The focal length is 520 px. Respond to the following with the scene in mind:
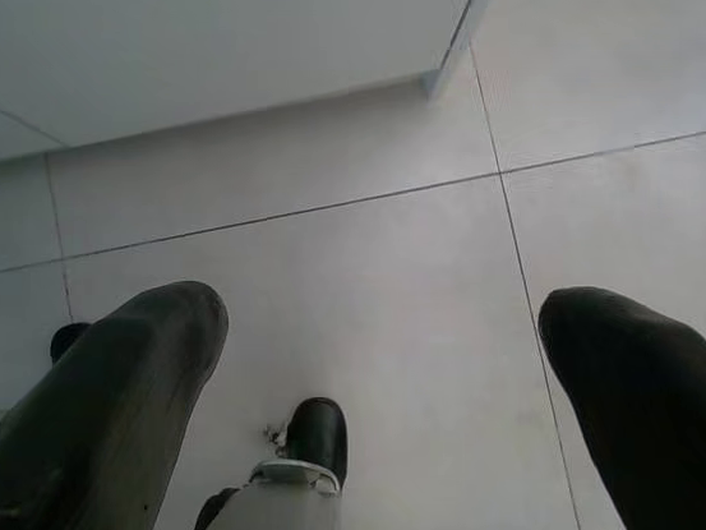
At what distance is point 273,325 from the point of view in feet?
2.077

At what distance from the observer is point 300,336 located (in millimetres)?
632

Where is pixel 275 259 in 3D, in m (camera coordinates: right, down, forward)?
(-0.096, -0.007, 0.638)

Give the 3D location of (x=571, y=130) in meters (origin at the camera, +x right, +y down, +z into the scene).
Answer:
(0.271, -0.167, 0.638)

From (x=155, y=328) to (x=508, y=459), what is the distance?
62.3cm

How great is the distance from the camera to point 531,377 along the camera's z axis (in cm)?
62.2

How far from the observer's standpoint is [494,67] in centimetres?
64.1

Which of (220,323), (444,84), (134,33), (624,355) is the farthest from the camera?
(444,84)

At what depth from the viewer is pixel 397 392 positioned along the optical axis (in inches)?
24.63

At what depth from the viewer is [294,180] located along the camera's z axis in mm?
652

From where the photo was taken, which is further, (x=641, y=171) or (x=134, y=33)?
(x=641, y=171)

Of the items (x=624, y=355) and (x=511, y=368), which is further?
(x=511, y=368)

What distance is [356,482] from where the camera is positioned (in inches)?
24.34

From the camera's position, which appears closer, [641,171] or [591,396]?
[591,396]

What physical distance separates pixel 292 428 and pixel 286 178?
30.5 centimetres

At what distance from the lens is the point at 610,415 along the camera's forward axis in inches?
3.17

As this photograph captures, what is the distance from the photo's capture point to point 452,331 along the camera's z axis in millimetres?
627

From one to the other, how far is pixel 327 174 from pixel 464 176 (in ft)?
0.558

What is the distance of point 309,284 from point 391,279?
0.328 feet

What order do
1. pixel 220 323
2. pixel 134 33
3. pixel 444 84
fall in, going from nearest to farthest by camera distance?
1. pixel 220 323
2. pixel 134 33
3. pixel 444 84

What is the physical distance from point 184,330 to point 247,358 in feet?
1.850

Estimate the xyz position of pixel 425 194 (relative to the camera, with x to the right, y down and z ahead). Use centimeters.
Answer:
(8.9, -8.7, 63.6)

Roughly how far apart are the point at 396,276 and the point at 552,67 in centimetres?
32.8
